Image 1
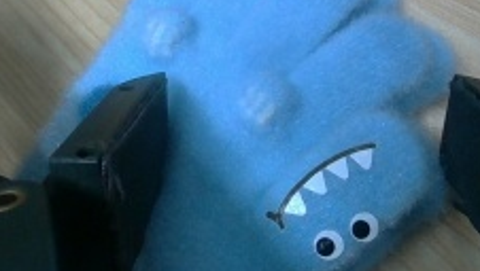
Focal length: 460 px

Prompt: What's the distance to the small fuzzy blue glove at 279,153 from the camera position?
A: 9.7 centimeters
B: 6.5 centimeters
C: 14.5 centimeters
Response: A

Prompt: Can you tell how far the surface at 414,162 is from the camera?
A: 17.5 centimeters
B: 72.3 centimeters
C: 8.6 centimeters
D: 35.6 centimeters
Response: C

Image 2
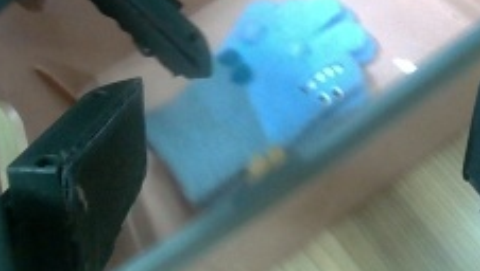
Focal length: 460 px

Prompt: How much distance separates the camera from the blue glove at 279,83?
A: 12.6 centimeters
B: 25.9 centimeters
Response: B

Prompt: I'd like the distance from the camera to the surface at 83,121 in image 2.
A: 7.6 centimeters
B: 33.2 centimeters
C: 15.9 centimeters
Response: A

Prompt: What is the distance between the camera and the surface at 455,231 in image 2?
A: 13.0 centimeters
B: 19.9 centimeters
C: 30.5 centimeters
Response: B

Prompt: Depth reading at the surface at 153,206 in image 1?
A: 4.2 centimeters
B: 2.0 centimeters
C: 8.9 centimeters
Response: C

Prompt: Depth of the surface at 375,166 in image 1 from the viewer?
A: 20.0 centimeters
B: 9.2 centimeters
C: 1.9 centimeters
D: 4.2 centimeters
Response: B

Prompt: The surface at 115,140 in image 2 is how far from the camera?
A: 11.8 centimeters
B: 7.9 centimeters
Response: B

